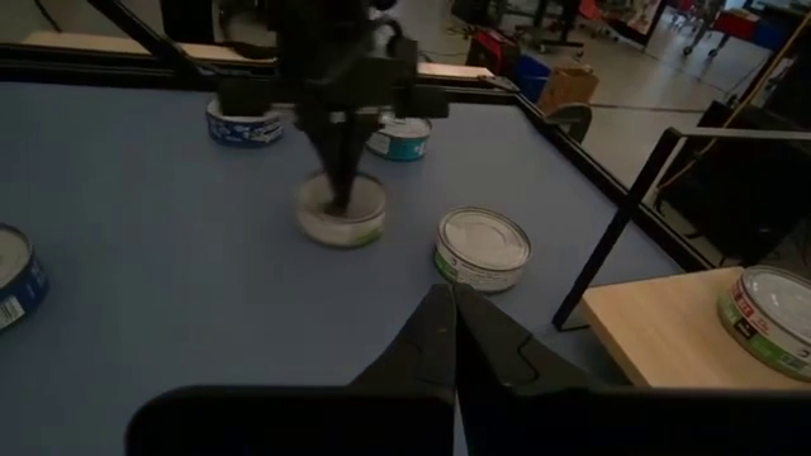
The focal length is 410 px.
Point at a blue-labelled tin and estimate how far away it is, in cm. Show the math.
Location: (23, 280)
Edge pixels: (24, 233), (24, 316)
Size in the image = 316 - 233 = 83 px
Actual size ≈ 5.6 cm
Distance = focal length · actual size / size in the image = 410 · 5.6 / 83 = 27.7 cm
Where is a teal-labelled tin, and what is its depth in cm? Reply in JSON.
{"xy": [398, 143], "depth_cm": 49.2}
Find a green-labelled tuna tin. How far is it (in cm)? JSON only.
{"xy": [764, 305], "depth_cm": 29.1}
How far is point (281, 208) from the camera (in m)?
0.397
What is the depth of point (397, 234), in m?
0.398
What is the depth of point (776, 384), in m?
0.280
